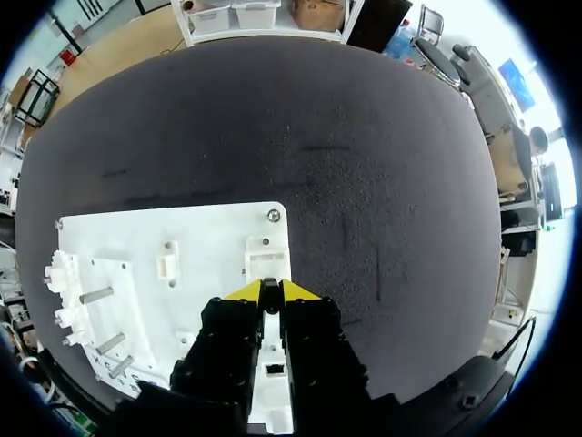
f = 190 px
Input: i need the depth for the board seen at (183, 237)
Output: 13.5 cm.
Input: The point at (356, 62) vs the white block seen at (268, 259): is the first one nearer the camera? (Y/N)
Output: N.
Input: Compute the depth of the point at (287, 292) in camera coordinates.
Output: 8.8 cm.
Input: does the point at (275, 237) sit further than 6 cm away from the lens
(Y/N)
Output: Y.
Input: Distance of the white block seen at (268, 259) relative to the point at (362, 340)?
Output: 13.3 cm.
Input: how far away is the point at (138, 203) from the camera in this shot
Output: 14.1 cm.
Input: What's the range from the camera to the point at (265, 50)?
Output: 16.8 cm.
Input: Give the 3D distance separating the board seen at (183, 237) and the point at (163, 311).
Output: 7.1 cm.
